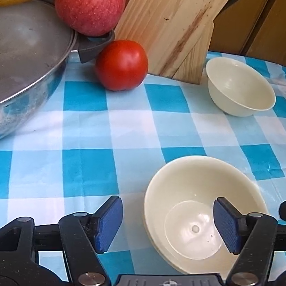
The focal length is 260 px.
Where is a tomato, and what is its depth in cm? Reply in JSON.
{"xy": [121, 64], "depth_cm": 30.2}
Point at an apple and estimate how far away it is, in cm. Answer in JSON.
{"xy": [90, 0], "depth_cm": 22.5}
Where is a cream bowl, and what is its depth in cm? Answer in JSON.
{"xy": [198, 186], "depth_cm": 25.2}
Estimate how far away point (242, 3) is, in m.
0.402
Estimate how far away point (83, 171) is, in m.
0.254
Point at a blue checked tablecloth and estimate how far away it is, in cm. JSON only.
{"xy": [31, 172], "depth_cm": 23.4}
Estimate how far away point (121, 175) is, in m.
0.264
